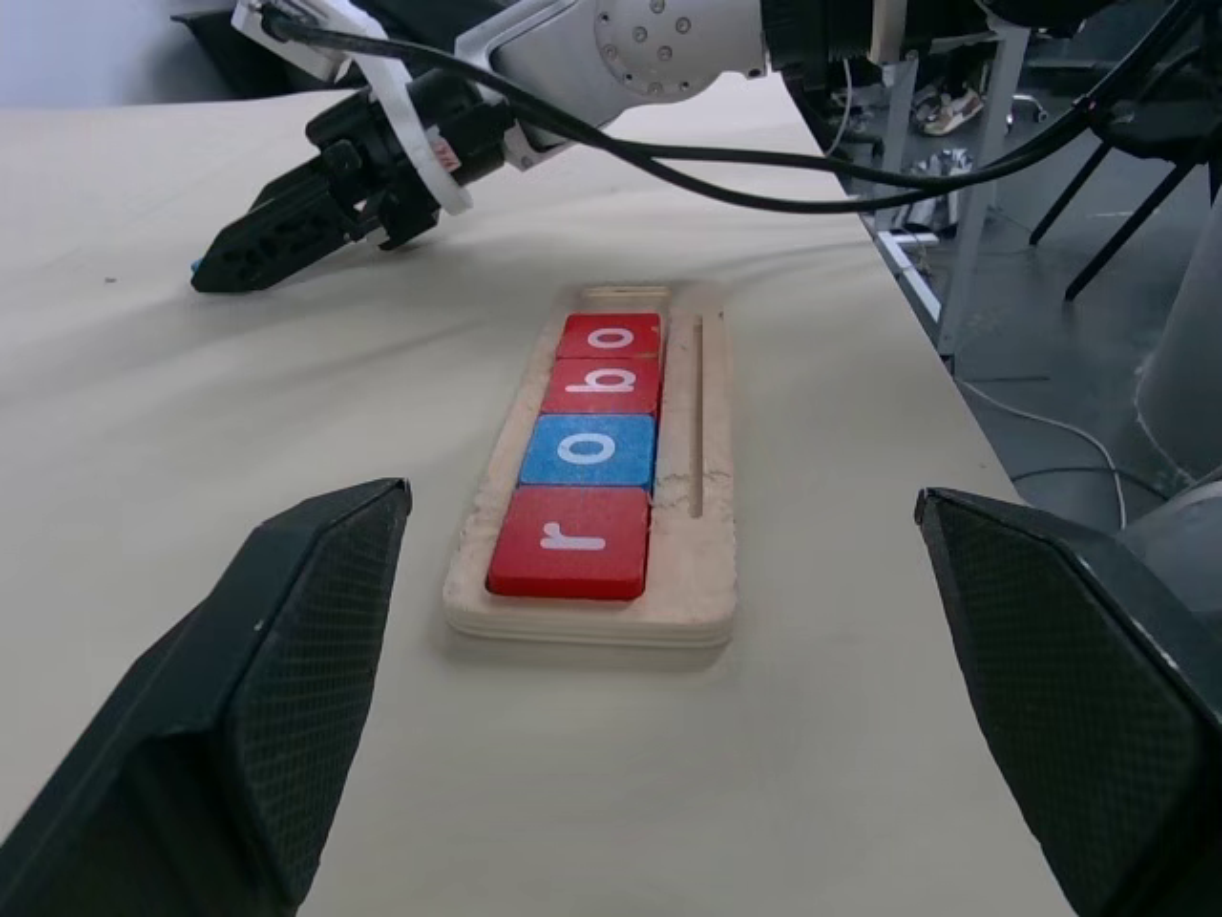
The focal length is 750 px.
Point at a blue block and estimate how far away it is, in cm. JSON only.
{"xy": [579, 449], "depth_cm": 17.7}
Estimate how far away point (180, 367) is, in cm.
24.9
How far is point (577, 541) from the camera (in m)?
0.152
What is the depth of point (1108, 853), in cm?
6.4
